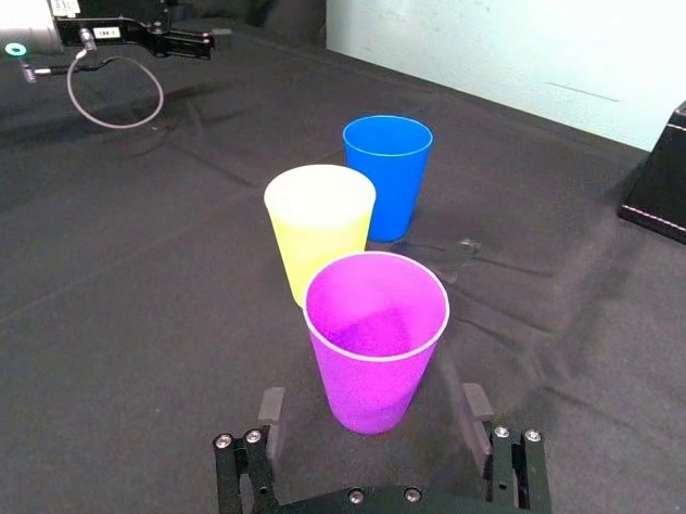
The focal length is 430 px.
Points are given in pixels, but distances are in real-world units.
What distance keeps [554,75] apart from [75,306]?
79.3 cm

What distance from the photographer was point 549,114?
2.544 ft

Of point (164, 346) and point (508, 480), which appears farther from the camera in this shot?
point (164, 346)

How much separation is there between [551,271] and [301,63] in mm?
517

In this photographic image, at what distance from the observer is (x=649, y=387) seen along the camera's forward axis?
0.248 m

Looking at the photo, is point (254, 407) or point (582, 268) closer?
point (254, 407)

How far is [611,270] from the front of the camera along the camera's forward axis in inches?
12.67

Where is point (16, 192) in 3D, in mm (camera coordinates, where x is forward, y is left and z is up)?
(396, 303, 60)

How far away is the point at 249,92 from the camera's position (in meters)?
0.579

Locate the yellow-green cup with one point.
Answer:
(318, 223)

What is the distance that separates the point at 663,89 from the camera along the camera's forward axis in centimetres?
63.8

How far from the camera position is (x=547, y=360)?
0.859 ft

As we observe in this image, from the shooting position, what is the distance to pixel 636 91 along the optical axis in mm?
665

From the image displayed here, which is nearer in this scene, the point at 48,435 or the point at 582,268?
the point at 48,435

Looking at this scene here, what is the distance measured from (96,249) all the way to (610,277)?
15.63 inches

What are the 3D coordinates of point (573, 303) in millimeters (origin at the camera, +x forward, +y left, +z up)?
(297, -162, -32)

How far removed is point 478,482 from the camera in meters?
0.209

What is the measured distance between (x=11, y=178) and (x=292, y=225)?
354mm
